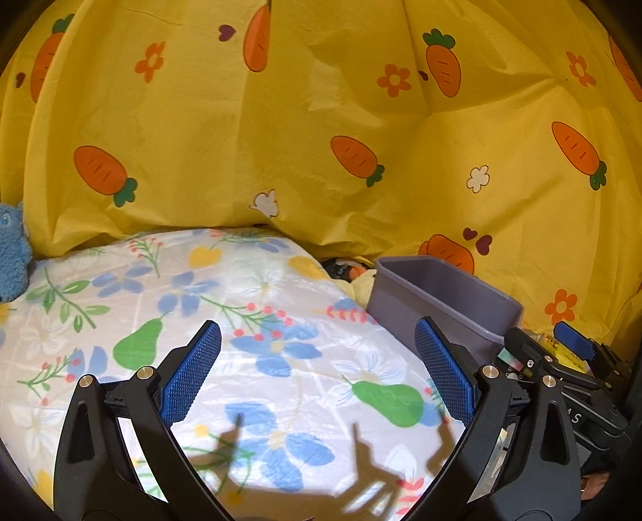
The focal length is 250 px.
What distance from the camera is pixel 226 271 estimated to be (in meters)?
0.370

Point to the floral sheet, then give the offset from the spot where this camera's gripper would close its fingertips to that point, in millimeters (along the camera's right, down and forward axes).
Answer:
(241, 321), offset (-97, 49, 163)

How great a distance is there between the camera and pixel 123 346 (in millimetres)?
202

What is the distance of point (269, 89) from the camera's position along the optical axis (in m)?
0.336

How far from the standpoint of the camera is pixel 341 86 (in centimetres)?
44.7

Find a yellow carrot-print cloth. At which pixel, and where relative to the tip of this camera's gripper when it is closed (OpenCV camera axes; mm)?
[321, 120], offset (9, -329, 347)

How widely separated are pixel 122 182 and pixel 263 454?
50.0cm

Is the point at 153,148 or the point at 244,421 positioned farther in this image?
the point at 153,148

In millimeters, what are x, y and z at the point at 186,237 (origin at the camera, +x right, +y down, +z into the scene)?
(-248, -33, 416)

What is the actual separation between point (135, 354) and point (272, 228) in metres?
0.399

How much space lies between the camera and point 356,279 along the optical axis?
52.8 cm

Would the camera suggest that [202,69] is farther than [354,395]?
Yes

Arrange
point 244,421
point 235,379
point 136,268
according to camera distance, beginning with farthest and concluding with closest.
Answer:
point 136,268 → point 235,379 → point 244,421

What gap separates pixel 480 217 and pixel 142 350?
25.30 inches

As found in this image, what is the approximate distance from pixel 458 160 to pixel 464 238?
0.621 feet

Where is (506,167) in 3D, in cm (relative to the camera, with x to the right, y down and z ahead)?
(41.3, -19.1, 38.8)

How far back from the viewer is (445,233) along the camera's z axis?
20.67 inches

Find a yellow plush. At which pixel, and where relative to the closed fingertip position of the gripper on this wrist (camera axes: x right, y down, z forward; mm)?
(361, 283), offset (92, 23, 373)

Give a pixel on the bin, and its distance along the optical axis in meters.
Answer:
(441,305), 0.254 meters

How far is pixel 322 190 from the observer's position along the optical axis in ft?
1.808

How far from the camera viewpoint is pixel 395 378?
9.82 inches

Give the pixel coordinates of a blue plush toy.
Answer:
(12, 257)
